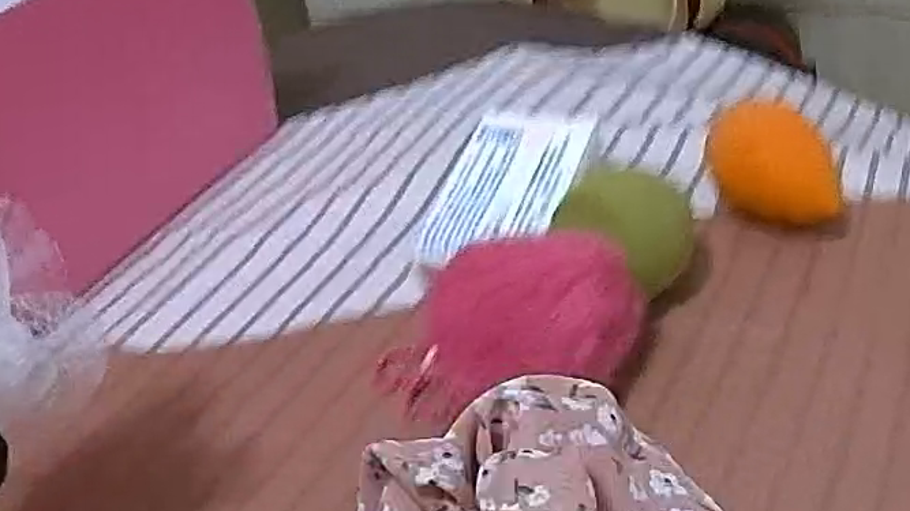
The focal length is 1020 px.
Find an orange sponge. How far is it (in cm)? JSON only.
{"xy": [774, 168], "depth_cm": 31.4}
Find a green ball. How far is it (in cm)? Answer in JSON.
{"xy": [629, 205], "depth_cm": 28.7}
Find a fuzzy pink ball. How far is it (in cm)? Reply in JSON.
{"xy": [554, 304], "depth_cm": 25.1}
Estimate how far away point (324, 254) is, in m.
0.352
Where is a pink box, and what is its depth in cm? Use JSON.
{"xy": [83, 70], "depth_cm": 32.9}
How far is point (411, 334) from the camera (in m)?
0.308
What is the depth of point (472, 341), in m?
0.257
